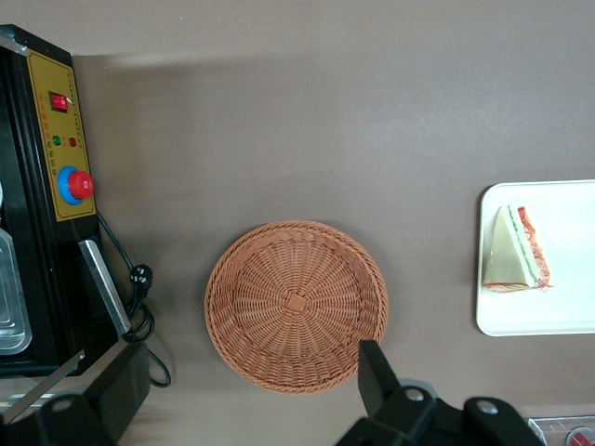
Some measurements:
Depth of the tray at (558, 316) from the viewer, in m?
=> 0.622 m
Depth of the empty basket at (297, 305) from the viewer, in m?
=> 0.614 m
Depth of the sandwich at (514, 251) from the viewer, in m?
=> 0.540 m
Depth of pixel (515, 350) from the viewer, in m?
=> 0.636 m
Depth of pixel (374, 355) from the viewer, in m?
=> 0.131 m
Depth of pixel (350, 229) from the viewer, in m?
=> 0.606 m
